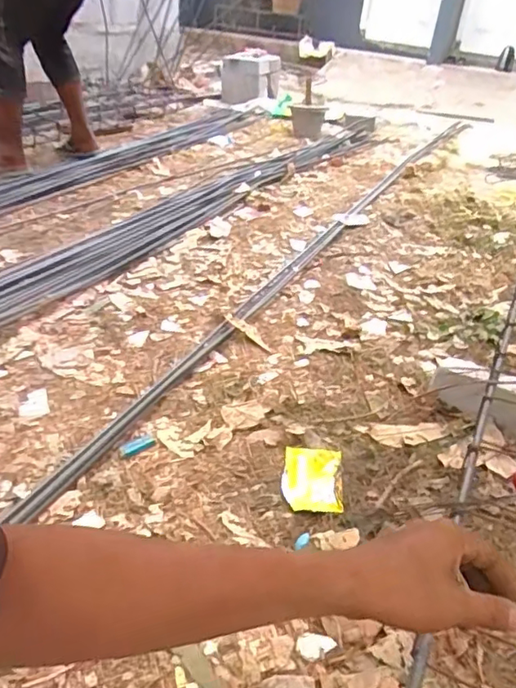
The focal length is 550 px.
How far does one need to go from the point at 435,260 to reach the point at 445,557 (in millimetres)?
1508

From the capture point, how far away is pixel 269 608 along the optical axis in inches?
14.10

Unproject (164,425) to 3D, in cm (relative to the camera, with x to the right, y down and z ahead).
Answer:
(-17.0, 14.9, 101.4)

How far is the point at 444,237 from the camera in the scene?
6.244 ft

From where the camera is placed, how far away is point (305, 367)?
1.215 m

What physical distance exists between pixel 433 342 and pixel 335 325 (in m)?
0.241

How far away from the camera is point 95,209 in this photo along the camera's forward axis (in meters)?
1.805

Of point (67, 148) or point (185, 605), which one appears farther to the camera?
point (67, 148)

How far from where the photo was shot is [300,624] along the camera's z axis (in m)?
0.709

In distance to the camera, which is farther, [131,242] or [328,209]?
[328,209]

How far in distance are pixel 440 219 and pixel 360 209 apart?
0.290 metres

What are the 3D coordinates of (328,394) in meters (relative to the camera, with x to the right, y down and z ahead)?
(0.144, 0.103, 1.128)

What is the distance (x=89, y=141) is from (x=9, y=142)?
409 millimetres

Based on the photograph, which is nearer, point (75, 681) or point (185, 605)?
point (185, 605)

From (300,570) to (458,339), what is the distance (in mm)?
1097

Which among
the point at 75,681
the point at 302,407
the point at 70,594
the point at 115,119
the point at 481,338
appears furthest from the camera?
the point at 115,119

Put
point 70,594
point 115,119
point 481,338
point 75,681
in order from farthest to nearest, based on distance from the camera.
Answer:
point 115,119, point 481,338, point 75,681, point 70,594

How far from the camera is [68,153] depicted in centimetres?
218.3

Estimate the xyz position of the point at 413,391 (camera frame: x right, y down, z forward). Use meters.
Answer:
(0.323, 0.098, 1.144)

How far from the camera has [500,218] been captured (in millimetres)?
2014

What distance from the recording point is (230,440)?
99.0cm

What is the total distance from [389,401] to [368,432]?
4.65 inches

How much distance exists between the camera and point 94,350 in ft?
3.941
